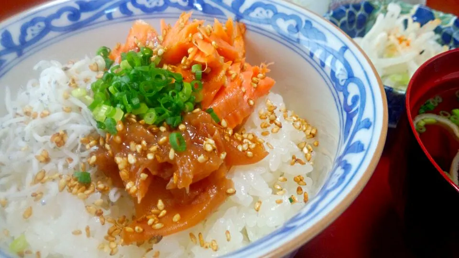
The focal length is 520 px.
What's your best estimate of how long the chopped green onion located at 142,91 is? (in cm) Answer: Around 4cm.
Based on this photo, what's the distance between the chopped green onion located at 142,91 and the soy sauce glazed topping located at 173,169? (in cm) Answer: Around 3cm.
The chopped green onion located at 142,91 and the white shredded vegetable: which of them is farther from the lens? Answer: The white shredded vegetable.
